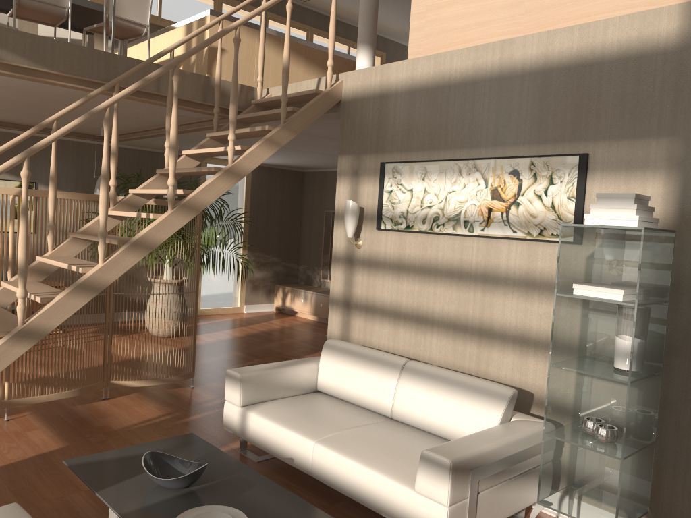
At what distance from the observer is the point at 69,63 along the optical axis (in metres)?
4.28

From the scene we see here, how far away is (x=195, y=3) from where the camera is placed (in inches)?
338

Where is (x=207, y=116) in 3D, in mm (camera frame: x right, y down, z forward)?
(-1321, -1366, 5728)

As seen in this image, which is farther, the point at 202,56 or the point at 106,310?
the point at 202,56

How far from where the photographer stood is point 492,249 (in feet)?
12.0

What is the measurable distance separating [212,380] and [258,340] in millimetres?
1975

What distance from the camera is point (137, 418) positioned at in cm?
444

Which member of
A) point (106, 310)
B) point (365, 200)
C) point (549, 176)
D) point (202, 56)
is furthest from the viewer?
point (202, 56)

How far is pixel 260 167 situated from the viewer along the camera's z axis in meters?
9.61

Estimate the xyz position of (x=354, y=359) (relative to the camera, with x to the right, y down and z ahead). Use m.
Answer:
(0.06, 0.65, 3.87)

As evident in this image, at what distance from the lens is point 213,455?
10.2 ft

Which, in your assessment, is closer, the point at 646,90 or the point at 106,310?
the point at 646,90

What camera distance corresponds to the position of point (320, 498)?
334 cm

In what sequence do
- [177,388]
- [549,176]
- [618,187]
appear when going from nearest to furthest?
1. [618,187]
2. [549,176]
3. [177,388]

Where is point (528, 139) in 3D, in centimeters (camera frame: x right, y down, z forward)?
(106, -69, 347)

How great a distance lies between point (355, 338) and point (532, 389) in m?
1.47

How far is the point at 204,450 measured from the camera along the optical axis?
3.16 m

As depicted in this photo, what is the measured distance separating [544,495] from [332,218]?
23.7ft

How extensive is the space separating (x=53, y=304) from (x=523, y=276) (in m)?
2.67

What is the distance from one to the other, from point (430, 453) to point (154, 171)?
6.89 meters

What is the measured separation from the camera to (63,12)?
506cm

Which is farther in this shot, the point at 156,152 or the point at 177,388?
the point at 156,152

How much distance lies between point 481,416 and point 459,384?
0.73ft
